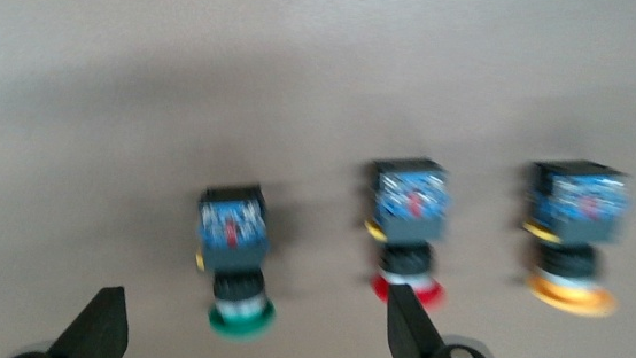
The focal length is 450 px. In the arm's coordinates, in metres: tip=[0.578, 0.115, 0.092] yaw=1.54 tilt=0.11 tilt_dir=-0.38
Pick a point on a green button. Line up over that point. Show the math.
Green button: at (235, 257)
Where the gripper would land: (269, 213)
Error right in the image ≈ -0.016 m
Error up in the image ≈ -0.019 m
Image right, in the arm's axes = (cos(yaw), sin(yaw)) = (cos(1.54), sin(1.54)) = (0.031, 1.000)
Image up, in the arm's axes = (-sin(yaw), cos(yaw)) = (-1.000, 0.031)
Move = error right × image right + error up × image up = -0.016 × (0.031, 1.000) + (-0.019) × (-1.000, 0.031) = (0.019, -0.017) m
Target = tip + move = (0.578, 0.115) + (0.019, -0.017) = (0.597, 0.098) m
Length of the move = √(0.019² + (-0.017)²) = 0.025 m
Already lined up (within 0.02 m)? 0.025 ≥ 0.02, so no
